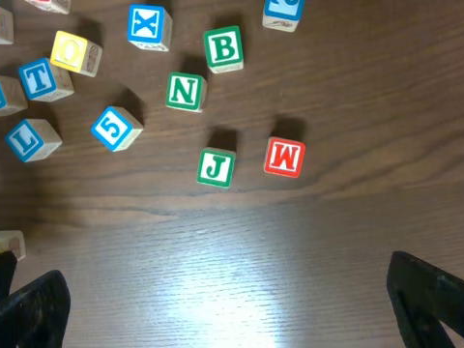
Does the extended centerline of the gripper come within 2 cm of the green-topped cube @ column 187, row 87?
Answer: No
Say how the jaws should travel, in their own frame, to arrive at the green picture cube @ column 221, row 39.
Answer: 0.2 cm right, 6.4 cm up, 21.0 cm forward
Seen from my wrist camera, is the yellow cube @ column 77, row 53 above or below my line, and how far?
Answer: 5.3 cm up
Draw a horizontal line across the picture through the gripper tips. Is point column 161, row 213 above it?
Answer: Yes
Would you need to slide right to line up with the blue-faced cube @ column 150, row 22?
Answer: No
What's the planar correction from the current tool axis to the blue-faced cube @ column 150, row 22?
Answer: 5.8 cm left, 7.7 cm up
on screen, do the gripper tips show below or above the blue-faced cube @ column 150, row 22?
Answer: Below
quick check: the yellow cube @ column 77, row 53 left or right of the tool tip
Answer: Left
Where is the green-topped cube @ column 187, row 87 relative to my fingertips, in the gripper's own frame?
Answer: 2.7 cm left, 2.6 cm up, 20.2 cm forward
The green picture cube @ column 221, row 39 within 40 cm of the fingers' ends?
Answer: Yes
